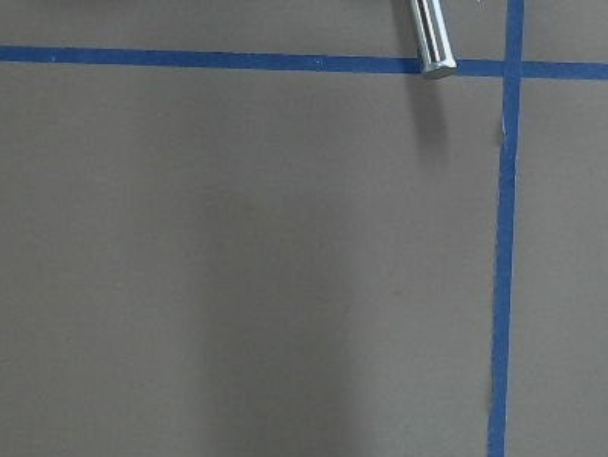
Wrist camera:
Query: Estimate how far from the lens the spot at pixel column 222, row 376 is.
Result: 441 mm
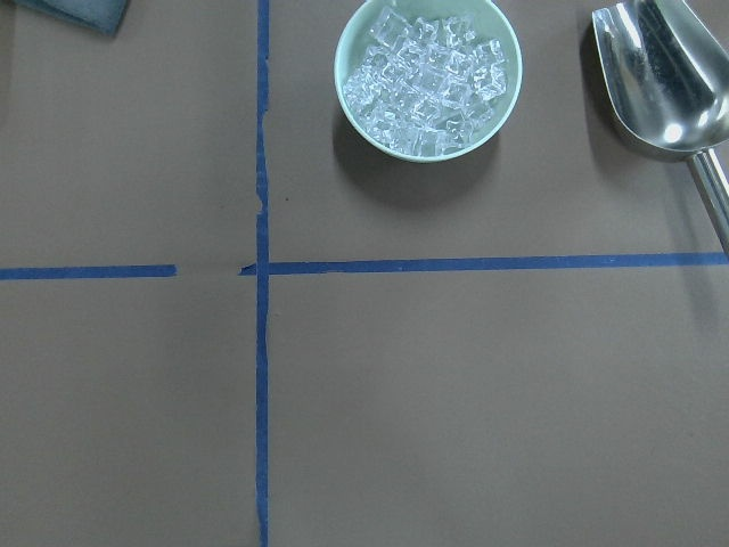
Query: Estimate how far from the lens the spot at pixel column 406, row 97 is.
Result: 400 mm
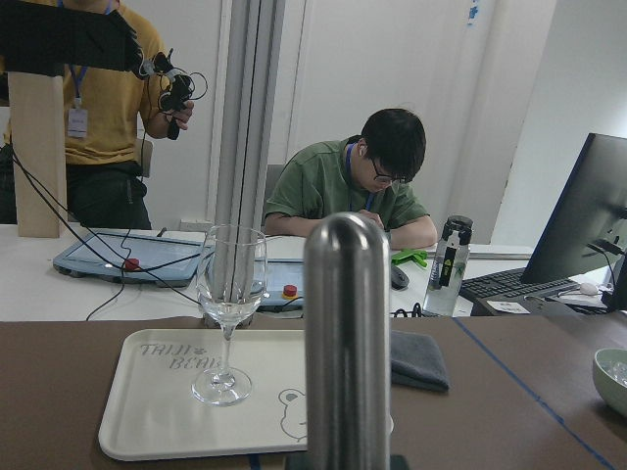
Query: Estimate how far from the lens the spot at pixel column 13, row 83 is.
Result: 1024 mm
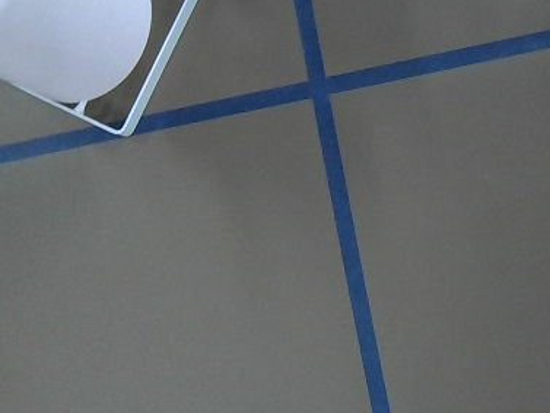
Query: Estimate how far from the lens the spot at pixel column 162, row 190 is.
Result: 386 mm
